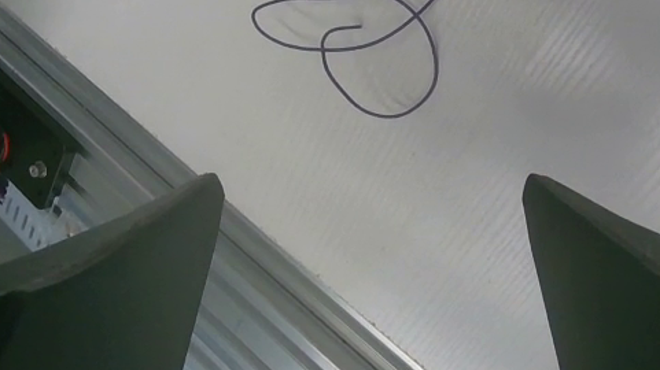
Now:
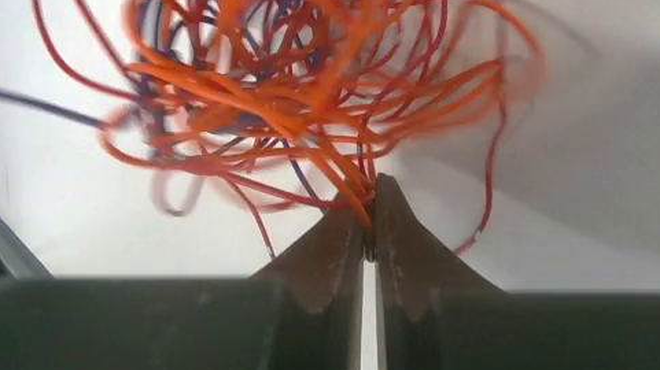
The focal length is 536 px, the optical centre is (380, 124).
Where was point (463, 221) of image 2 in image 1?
[552, 49]
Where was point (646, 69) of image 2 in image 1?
out of view
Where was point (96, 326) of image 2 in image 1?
on the gripper
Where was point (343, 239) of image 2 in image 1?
on the gripper
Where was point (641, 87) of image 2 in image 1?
out of view
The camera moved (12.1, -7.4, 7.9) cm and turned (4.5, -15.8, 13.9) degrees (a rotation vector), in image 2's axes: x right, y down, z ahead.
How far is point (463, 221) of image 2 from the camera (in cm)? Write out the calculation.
Match in image 1: (552, 49)
Lens distortion: small
Corrected for the turn = (552, 49) rotated by (-4.5, 15.8, -13.9) degrees = (709, 21)
Parallax in x = 709 - 463 = 246 px
Pixels from centre = 709 - 380 = 329 px
Depth = (focal length * move right - pixels from centre * move ahead) / parallax = (536 * 12.1 - 329 * 7.9) / 246 = (6485.6 - 2599.1) / 246 = 3886.5 / 246 = 15.8 cm
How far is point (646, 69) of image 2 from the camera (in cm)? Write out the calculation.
Match in image 1: out of view, so can't triangulate
Estimated depth: about 12.3 cm
